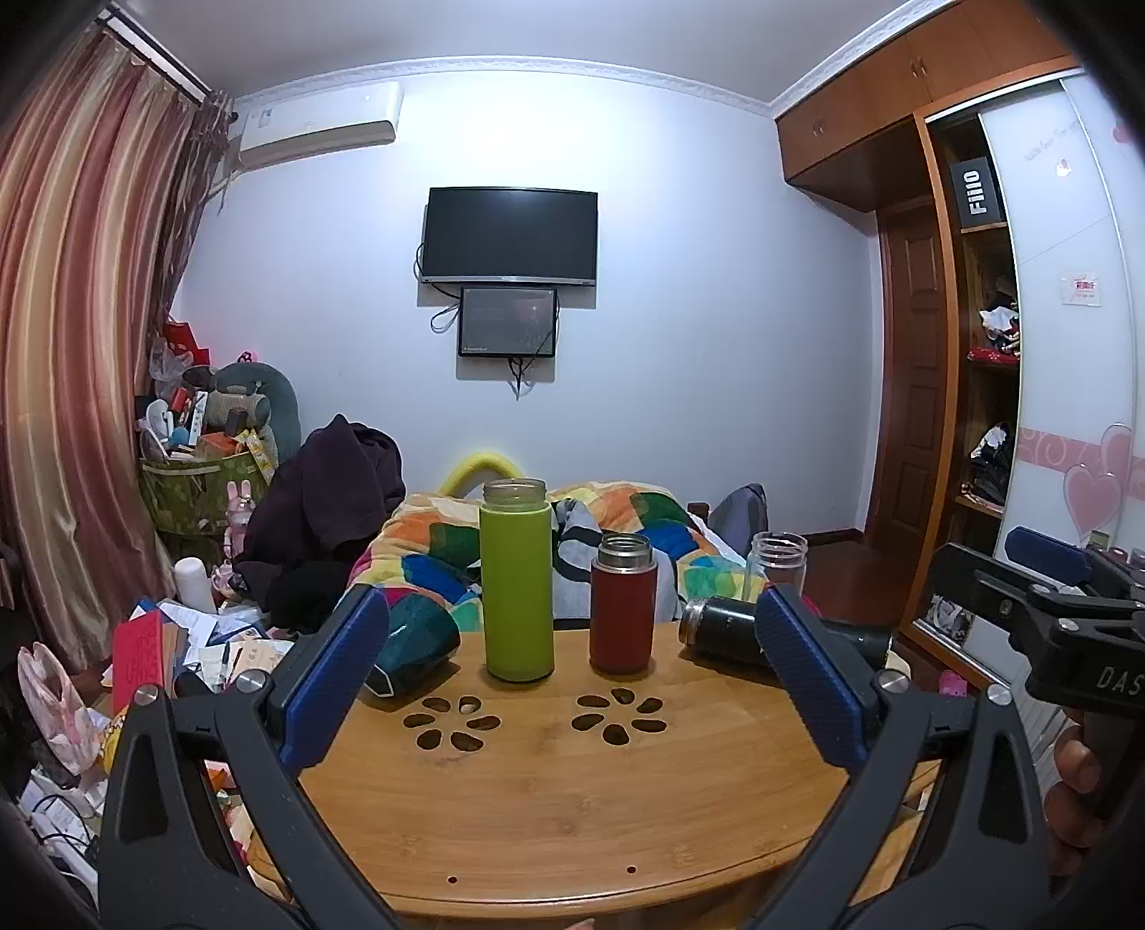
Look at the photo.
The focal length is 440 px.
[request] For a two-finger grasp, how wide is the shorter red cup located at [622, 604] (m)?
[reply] I'd say 0.059 m.
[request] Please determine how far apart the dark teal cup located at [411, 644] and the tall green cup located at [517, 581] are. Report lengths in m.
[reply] Around 0.107 m, point to point.
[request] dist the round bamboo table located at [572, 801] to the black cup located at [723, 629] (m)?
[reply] Straight line: 0.217 m.
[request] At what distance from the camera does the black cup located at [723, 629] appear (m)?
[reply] Somewhere near 0.375 m.
